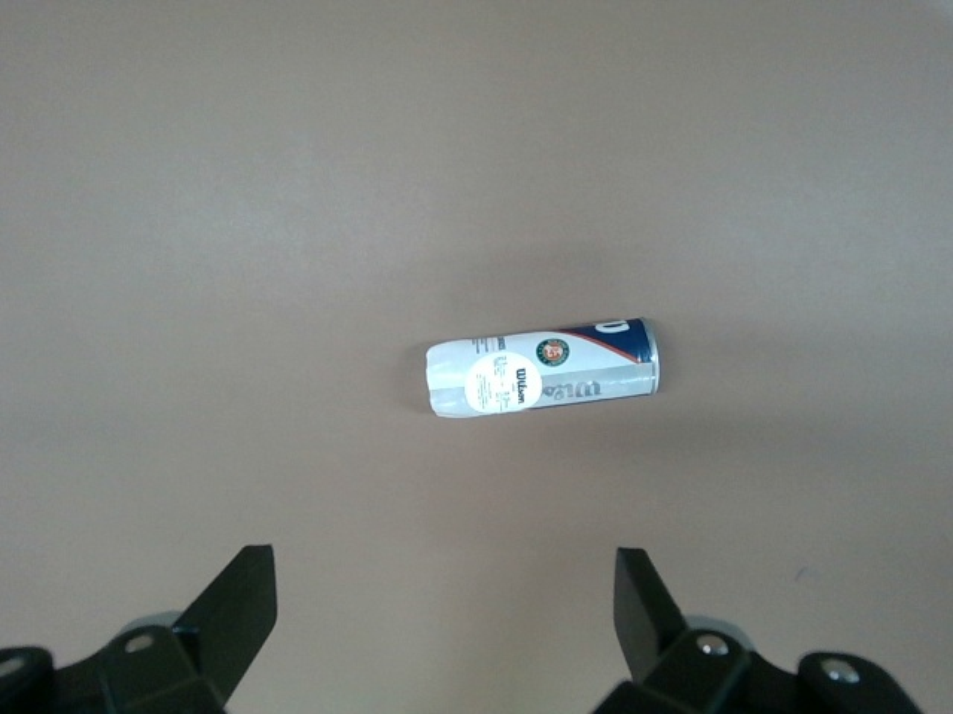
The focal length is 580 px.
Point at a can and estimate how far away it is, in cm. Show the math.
Pixel: (603, 360)
Opposite edges: (427, 383), (657, 354)
Size in pixels = √((657 − 427)² + (383 − 354)²) = 232 px
True size ≈ 21.3 cm
Depth = focal length × true size ÷ size in pixels = 580 × 21.3 ÷ 232 = 53.2 cm
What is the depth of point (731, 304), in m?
0.585
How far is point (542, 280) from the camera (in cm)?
58.2
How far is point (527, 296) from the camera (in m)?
0.584
